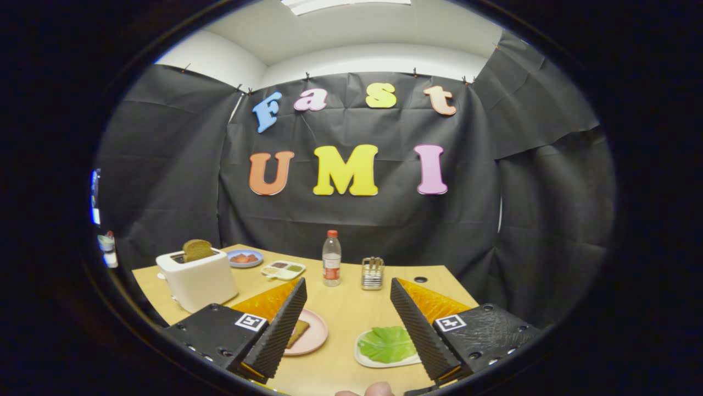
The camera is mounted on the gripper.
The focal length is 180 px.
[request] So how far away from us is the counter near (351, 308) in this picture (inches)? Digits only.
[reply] 15.9
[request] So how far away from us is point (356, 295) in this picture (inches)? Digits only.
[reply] 19.2
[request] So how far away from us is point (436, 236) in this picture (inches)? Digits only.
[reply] 35.1
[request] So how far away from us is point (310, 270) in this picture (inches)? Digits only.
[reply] 27.1
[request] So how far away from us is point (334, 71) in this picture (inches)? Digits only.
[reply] 39.0
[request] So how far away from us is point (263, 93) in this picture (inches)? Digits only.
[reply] 40.9
